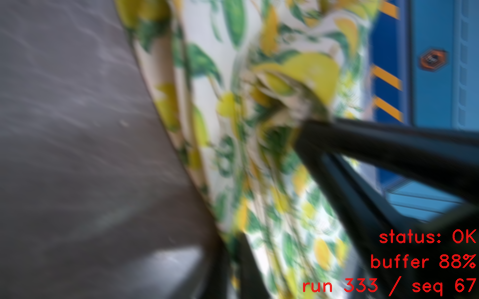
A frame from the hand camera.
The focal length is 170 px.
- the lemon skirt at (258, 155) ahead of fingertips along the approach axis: 1.8 centimetres
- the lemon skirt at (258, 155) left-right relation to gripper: Right
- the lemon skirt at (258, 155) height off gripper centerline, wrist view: 4.3 centimetres up
